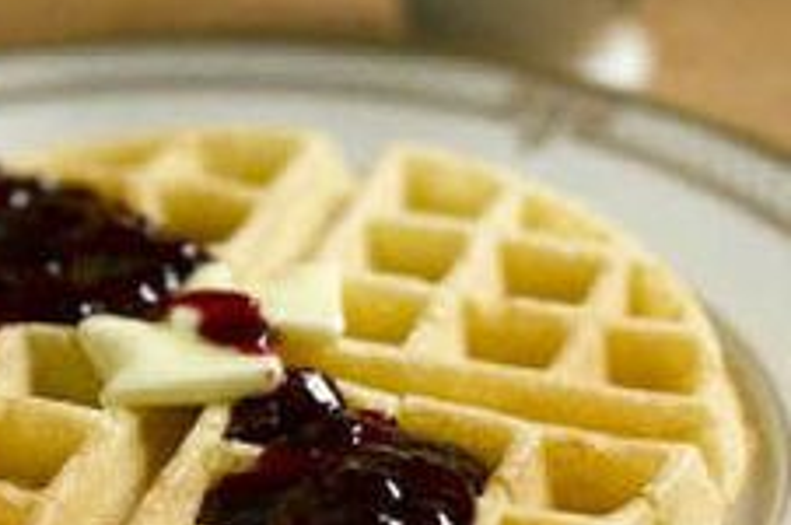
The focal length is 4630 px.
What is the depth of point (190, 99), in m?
0.851
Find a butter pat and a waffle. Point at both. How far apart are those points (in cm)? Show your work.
Butter pat: pixel (169, 365), depth ≈ 72.3 cm
Waffle: pixel (120, 498), depth ≈ 71.6 cm
Gap in the image plane ≈ 2.2 cm
Depth gap = 72.3 − 71.6 = 0.7 cm
Total distance = √(gap in the image plane² + depth gap²) = √(2.2² + 0.7²) = 2.3 cm
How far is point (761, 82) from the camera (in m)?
0.928
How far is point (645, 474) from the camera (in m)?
0.709
